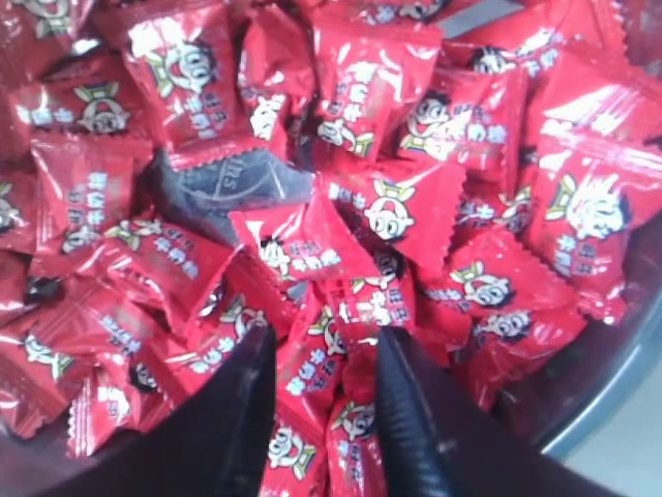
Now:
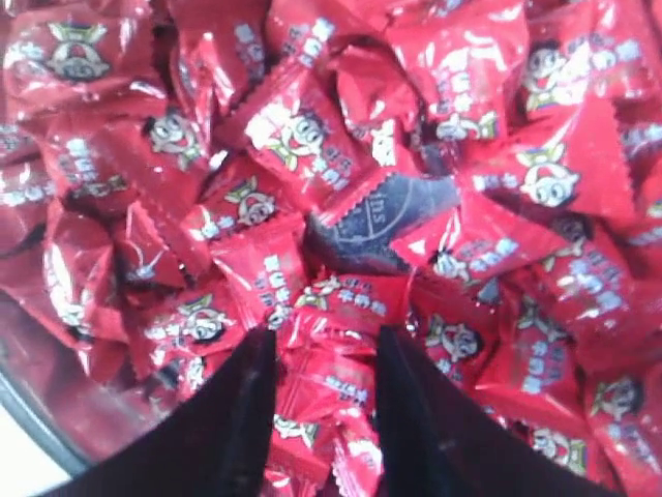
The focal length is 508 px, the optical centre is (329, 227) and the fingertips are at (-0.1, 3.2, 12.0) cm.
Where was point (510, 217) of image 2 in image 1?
[345, 233]
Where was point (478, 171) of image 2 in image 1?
[337, 180]
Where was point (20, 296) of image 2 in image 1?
out of view
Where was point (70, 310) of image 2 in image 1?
out of view
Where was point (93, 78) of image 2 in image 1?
out of view
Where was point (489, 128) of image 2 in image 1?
[363, 147]
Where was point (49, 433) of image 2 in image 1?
out of view
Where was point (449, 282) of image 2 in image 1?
[267, 269]
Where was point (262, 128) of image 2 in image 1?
[148, 38]
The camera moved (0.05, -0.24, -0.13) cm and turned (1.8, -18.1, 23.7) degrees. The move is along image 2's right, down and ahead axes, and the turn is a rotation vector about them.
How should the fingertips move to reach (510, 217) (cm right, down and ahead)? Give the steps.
Same point in image 1: (345, 233)
Lens distortion: small
Corrected for the turn = (345, 233) rotated by (-1.8, 18.1, -23.7) degrees = (513, 208)
Shift in y = 208 − 217 = -9 px, too small to triangulate
Depth by eye ≈ 12.3 cm
Right of the camera = (x − centre x) × depth ÷ focal length = (510 − 329) × 12.3 ÷ 508 = 4.4 cm
Down from the camera = (y − centre y) × depth ÷ focal length = (217 − 227) × 12.3 ÷ 508 = -0.2 cm
From the fingertips = (right, down, depth) − fingertips = (4.4, -0.2, 12.3) − (-0.1, 3.2, 12.0) = (4.5, -3.4, 0.3) cm
If I closed now, would that point be between the fingertips? no
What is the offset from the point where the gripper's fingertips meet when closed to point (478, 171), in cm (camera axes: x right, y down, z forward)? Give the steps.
Same point in image 1: (337, 180)
Lens distortion: small
Corrected for the turn = (337, 180) rotated by (-1.8, 18.1, -23.7) degrees = (481, 161)
Shift in y = 161 − 171 = -10 px
Pixels from centre = 161 − 227 = -66 px
Depth = (focal length × move down − pixels from centre × move ahead) ÷ shift = (508 × (-0.24) − (-66) × (-0.13)) ÷ (-10) = (-121.92 − 8.58) ÷ (-10) = -130.5 ÷ (-10) = 13.1 cm
Right of the camera = (x − centre x) × depth ÷ focal length = (478 − 329) × 13.1 ÷ 508 = 3.8 cm
Down from the camera = (y − centre y) × depth ÷ focal length = (171 − 227) × 13.1 ÷ 508 = -1.4 cm
From the fingertips = (right, down, depth) − fingertips = (3.8, -1.4, 13.1) − (-0.1, 3.2, 12.0) = (3.9, -4.6, 1.1) cm
If I closed now, would that point be between the fingertips? no
